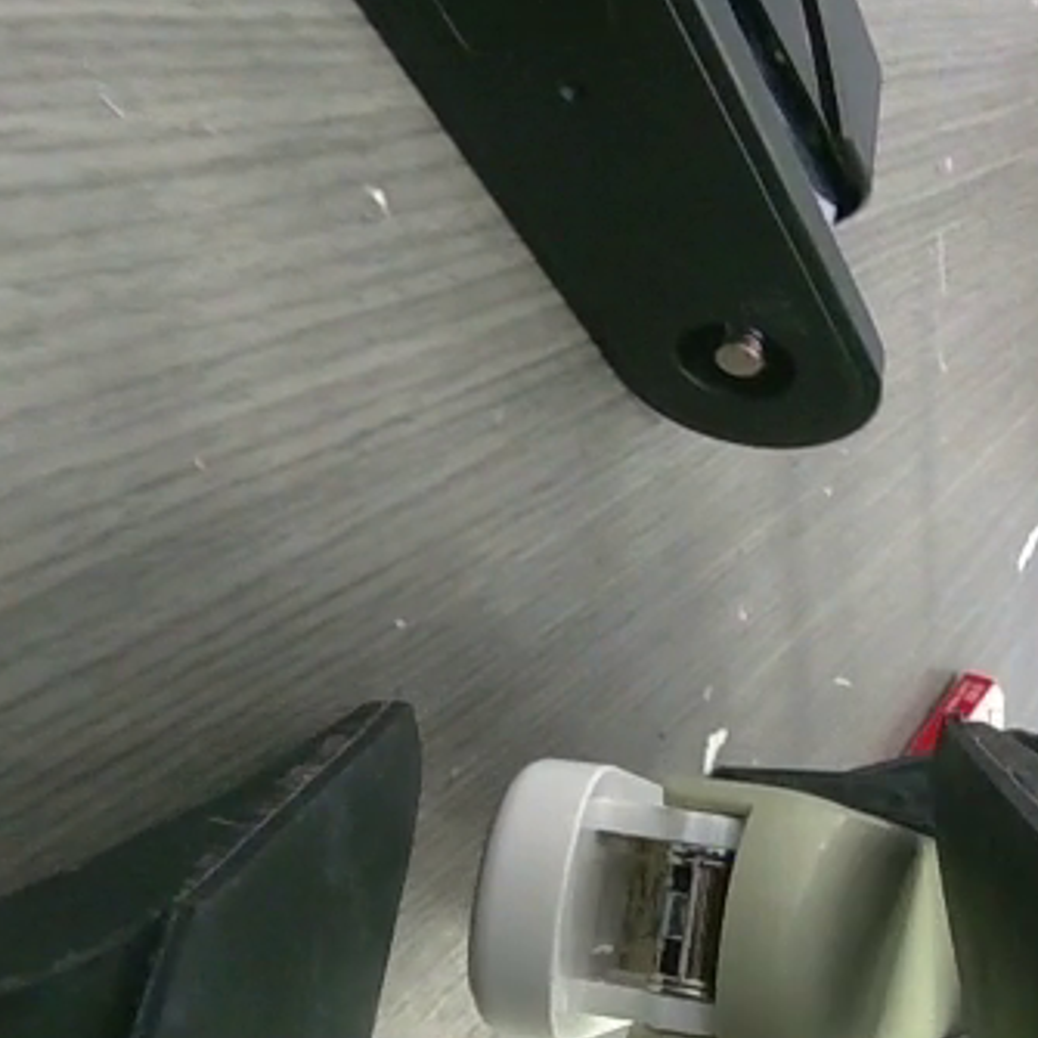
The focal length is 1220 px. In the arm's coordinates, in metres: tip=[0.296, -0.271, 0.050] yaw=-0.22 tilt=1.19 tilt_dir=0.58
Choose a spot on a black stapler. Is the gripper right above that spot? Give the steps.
Black stapler: pixel (627, 125)
Going straight down, the gripper lands at: (439, 694)
Gap right in the picture: about 0.003 m
Gap up in the picture: about 0.072 m
Picture right, in the arm's axes = (cos(yaw), sin(yaw)) = (cos(-0.22), sin(-0.22)) = (0.976, -0.218)
Picture up, in the arm's axes = (-sin(yaw), cos(yaw)) = (0.218, 0.976)
Move = gap right * picture right + gap up * picture up = 0.003 * (0.976, -0.218) + 0.072 * (0.218, 0.976) = (0.019, 0.070) m
New position = tip + move = (0.296, -0.271) + (0.019, 0.070) = (0.315, -0.201) m
Distance to move = sqrt(0.019^2 + 0.070^2) = 0.073 m
Lined up (within 0.02 m)? 0.073 >= 0.02, so no
